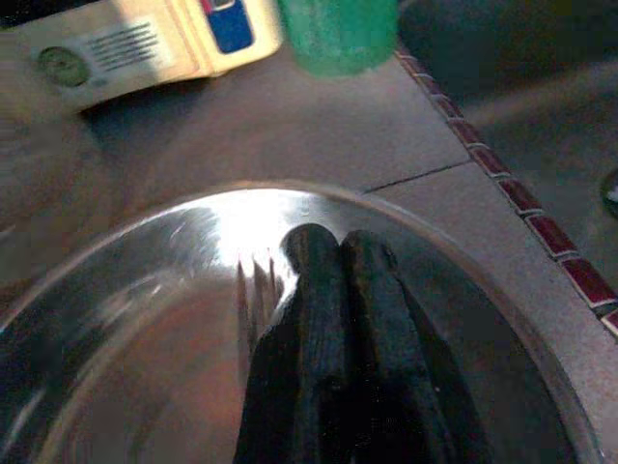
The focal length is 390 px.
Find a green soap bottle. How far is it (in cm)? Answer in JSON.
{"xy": [338, 34], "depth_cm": 19.8}
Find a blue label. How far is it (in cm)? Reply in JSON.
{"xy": [230, 27], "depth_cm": 18.7}
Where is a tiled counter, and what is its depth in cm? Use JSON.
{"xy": [319, 125], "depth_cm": 19.6}
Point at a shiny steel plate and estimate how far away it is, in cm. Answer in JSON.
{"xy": [145, 318], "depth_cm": 14.7}
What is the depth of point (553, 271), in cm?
13.7
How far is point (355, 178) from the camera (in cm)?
17.4
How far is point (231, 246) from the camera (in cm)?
14.8
